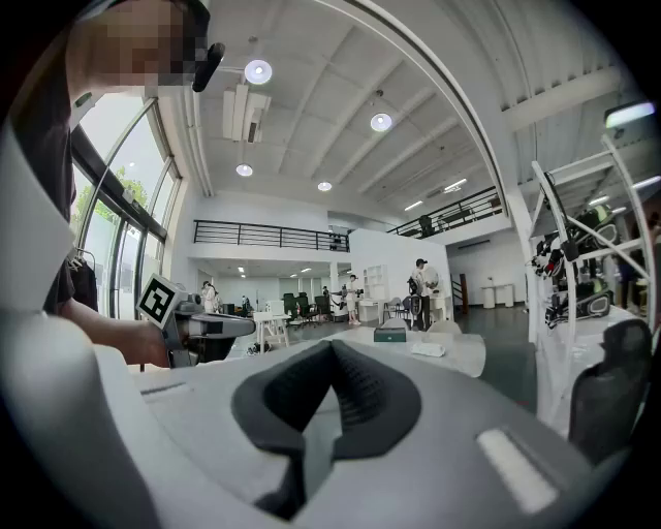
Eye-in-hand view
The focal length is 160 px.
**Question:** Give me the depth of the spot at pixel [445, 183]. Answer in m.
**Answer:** 6.632 metres.

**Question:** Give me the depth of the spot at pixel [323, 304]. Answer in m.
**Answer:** 5.640 metres.

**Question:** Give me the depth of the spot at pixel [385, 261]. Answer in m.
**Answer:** 5.328 metres.

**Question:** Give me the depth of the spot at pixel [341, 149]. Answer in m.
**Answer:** 5.388 metres.

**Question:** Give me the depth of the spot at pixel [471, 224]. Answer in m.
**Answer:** 3.953 metres.

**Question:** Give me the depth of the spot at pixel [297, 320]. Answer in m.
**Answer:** 5.406 metres.

